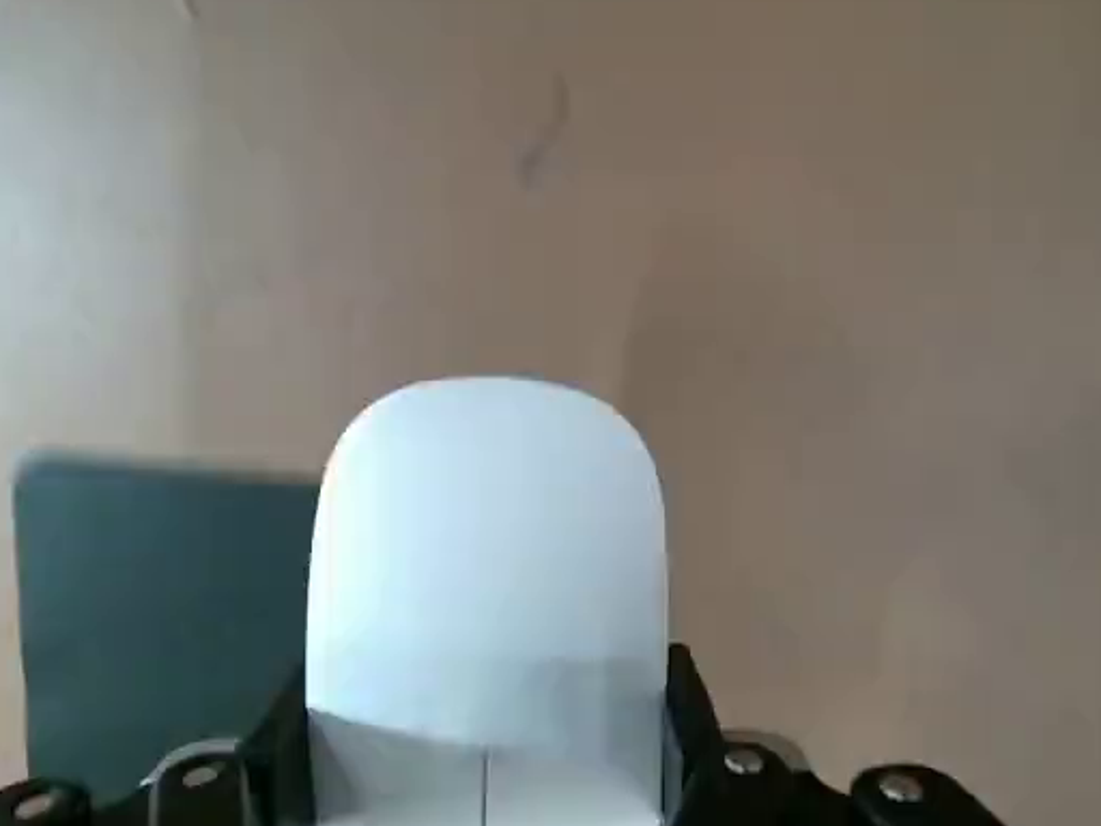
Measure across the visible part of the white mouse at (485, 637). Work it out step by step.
Actual span ≈ 5.6 cm
Endpoints: (308, 637), (665, 637)
Apparent span = 665 - 308 = 357 px
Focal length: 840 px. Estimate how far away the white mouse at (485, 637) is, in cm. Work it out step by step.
Depth = focal length * actual span / apparent span = 840 * 5.6 / 357 = 13.2 cm
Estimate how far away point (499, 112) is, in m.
0.180
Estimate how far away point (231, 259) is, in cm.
19.2
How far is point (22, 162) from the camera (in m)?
0.193
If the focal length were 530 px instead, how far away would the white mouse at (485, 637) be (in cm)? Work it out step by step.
Depth = focal length * actual span / apparent span = 530 * 5.6 / 357 = 8.3 cm
